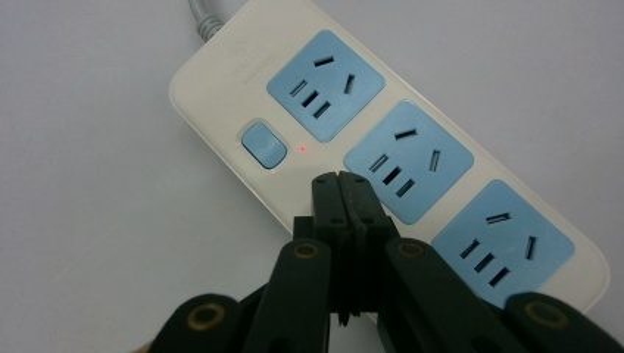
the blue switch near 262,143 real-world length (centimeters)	2
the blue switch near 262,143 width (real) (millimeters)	11
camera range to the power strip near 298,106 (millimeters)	122
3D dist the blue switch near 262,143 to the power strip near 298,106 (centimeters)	2
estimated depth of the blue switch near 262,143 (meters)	0.12
